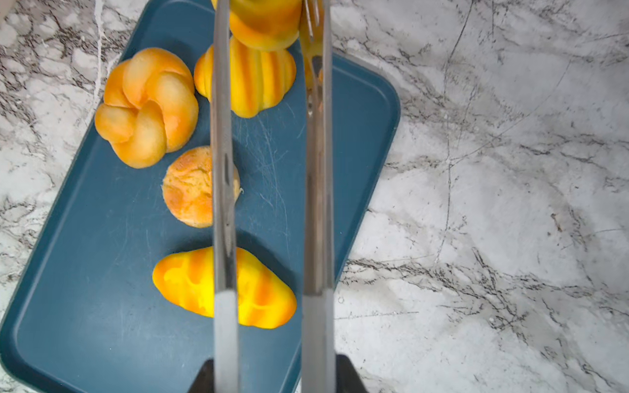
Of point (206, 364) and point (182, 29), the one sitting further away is point (182, 29).
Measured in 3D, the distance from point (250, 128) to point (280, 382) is 9.0 inches.
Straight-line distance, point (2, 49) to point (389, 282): 17.5 inches.
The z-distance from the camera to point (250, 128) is 12.5 inches.
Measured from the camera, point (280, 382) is 12.3 inches away.
